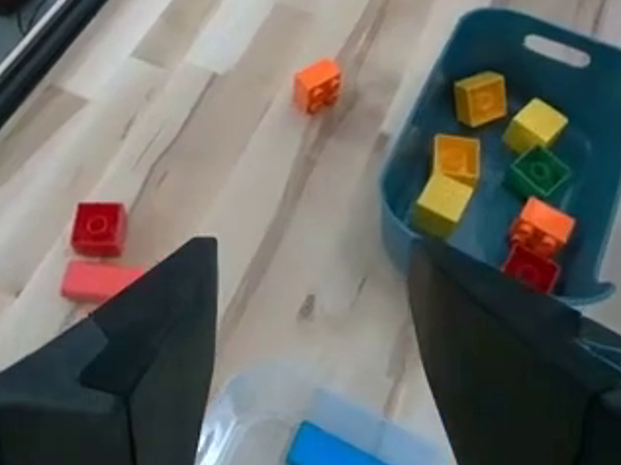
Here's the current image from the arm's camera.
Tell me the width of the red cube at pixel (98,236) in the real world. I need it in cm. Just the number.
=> 4
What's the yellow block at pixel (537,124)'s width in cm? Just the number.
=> 3
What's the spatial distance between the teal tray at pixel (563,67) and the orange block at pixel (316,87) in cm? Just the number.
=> 18
